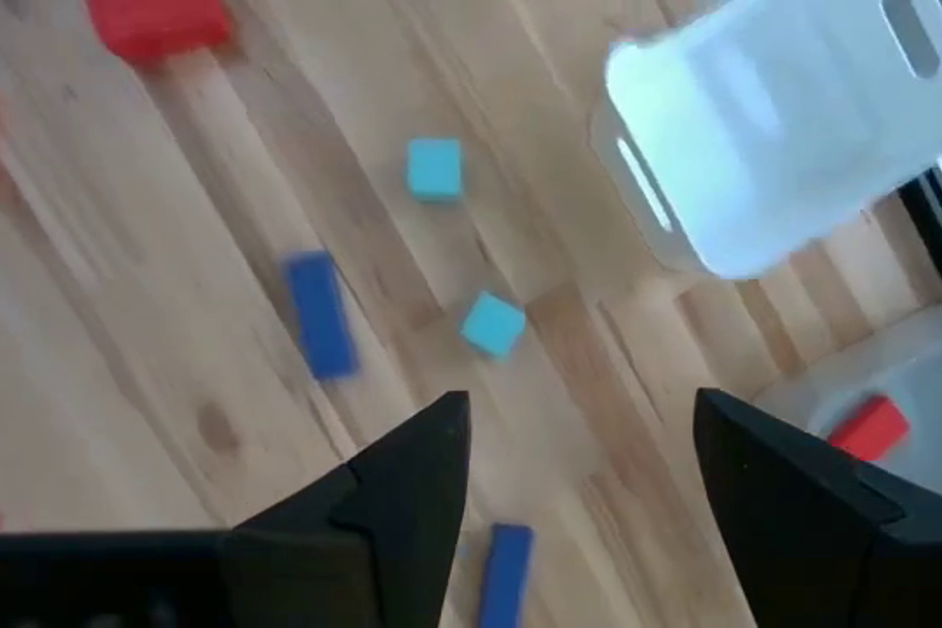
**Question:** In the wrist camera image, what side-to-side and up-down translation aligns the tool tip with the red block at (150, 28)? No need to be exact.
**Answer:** Left 22 centimeters, up 10 centimeters.

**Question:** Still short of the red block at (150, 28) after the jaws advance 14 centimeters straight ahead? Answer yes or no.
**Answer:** Yes.

